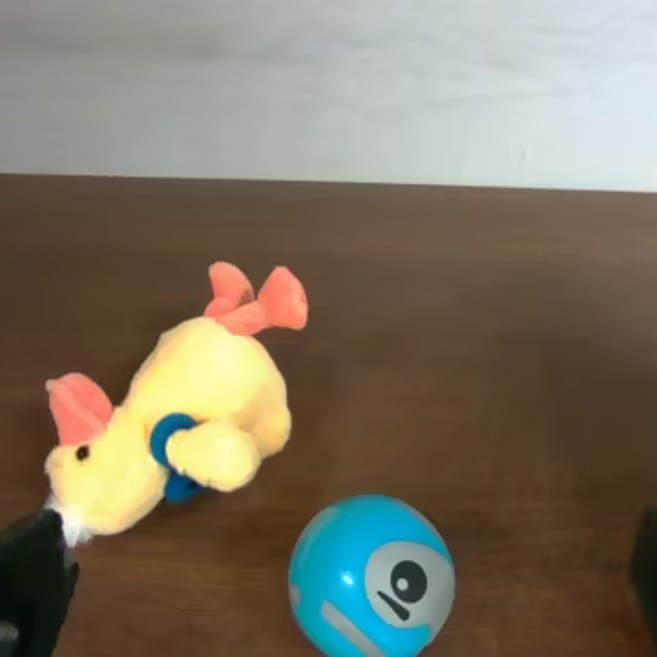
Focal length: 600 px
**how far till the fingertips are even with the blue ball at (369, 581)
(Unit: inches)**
2.4 inches

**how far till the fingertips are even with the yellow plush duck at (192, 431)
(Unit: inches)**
5.1 inches

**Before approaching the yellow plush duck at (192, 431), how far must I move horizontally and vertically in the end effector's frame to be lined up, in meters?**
left: 0.068 meters; down: 0.073 meters

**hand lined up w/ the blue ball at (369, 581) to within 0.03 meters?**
no

